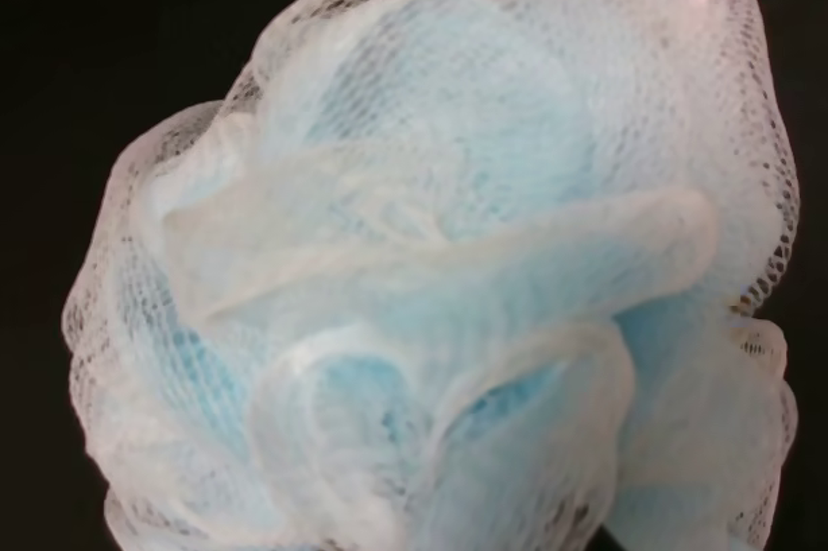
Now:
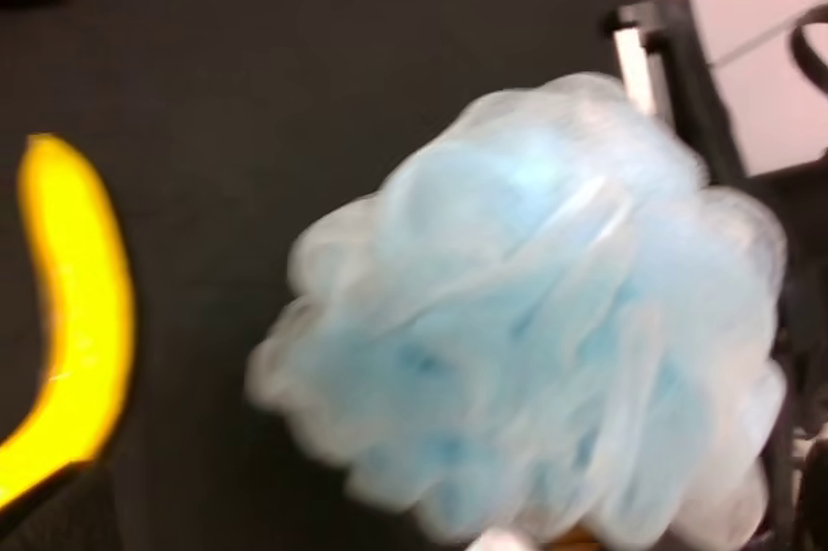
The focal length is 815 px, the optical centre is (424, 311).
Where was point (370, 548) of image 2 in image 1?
out of view
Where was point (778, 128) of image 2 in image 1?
out of view
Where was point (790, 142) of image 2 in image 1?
out of view
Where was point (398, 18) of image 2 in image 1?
out of view
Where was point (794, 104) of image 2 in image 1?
out of view
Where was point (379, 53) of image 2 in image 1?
out of view
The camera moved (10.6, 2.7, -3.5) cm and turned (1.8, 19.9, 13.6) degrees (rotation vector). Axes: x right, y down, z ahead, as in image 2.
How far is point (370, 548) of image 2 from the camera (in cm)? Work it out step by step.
In image 1: out of view, so can't triangulate
Estimated depth ≈ 45.1 cm
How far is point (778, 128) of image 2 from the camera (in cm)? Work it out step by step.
In image 1: out of view, so can't triangulate
Estimated depth ≈ 62.9 cm
